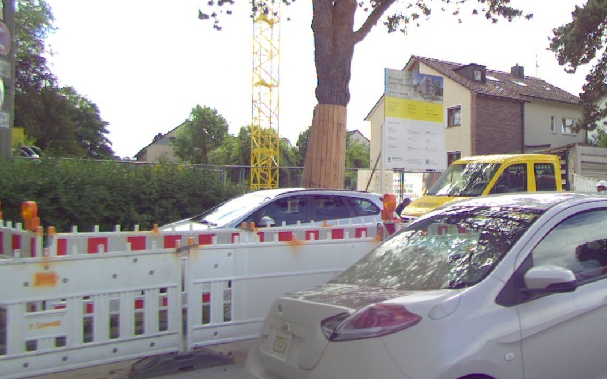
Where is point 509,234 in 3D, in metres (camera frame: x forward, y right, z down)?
(4.24, 1.63, 0.35)

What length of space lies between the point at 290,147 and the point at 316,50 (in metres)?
56.6

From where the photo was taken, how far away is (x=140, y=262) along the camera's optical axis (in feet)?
17.0

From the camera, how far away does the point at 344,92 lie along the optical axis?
12348mm

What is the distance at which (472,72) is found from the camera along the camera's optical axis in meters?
36.0

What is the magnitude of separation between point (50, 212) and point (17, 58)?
81.7 metres

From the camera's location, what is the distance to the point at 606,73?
21738 mm

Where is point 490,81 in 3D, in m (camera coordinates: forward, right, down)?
(35.34, 12.32, -6.87)

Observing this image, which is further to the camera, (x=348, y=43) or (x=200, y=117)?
(x=200, y=117)

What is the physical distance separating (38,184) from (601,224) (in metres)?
8.47

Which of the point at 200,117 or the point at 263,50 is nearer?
the point at 263,50

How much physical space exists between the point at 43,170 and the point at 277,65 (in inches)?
1408

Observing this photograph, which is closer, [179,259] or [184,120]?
[179,259]

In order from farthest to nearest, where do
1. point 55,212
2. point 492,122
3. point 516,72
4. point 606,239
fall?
point 516,72 → point 492,122 → point 55,212 → point 606,239

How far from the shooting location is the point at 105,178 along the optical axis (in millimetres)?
10306

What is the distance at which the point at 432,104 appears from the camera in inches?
588

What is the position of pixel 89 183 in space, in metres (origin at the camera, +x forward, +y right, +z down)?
(9.63, -3.39, -0.10)

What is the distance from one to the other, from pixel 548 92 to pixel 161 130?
53.6 metres

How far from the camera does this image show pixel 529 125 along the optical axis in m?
36.4

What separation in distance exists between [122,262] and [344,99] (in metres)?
8.06

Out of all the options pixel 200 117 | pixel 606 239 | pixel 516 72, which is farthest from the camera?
pixel 200 117

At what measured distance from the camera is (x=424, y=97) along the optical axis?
14.9 m

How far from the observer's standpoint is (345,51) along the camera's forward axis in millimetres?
12207
